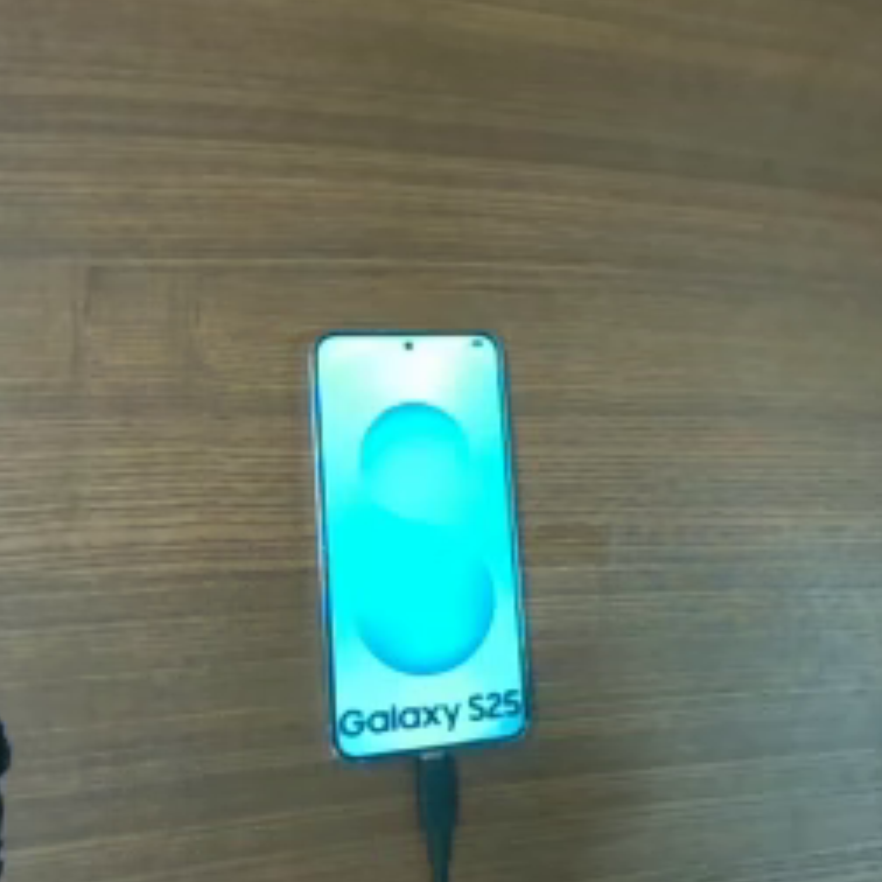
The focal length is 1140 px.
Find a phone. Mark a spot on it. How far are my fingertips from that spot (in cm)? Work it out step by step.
Where the fingertips would meet: at (529, 775), depth ≈ 9.5 cm
Phone: at (411, 386), depth ≈ 40.6 cm
Ahead = object depth - fingertip depth = 40.6 - 9.5 = 31.1 cm
Right of the fingertips ≈ -4.5 cm
Down from the fingertips ≈ -2.9 cm
Straight-line distance = √(ahead² + right² + down²) = √(31.1² + (-4.5)² + (-2.9)²) = 31.6 cm
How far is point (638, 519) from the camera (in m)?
0.437
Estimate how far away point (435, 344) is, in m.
0.412
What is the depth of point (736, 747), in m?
0.434
